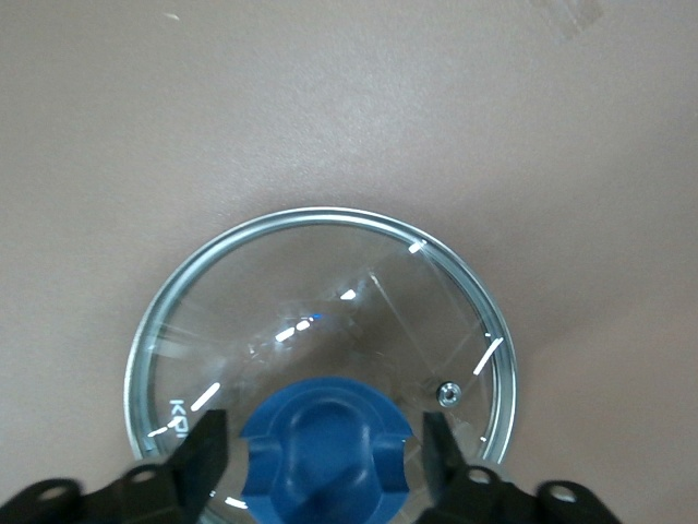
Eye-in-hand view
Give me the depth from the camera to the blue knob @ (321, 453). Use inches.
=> The depth is 5.9 in.
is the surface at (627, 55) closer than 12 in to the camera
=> Yes.
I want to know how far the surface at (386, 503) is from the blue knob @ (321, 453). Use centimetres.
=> About 2.8 cm apart.
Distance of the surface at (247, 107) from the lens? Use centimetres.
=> Maybe 17.6 cm.
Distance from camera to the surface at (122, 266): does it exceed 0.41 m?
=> No.
